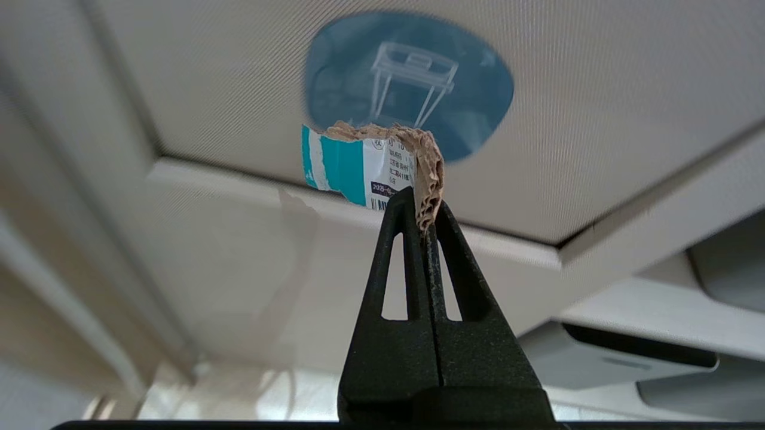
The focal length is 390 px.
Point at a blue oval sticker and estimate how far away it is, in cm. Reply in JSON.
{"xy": [472, 77], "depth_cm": 17.8}
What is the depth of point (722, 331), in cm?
44.6
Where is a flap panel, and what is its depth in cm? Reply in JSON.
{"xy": [597, 90], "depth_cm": 17.8}
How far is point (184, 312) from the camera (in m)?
0.45
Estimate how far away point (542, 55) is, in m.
0.17
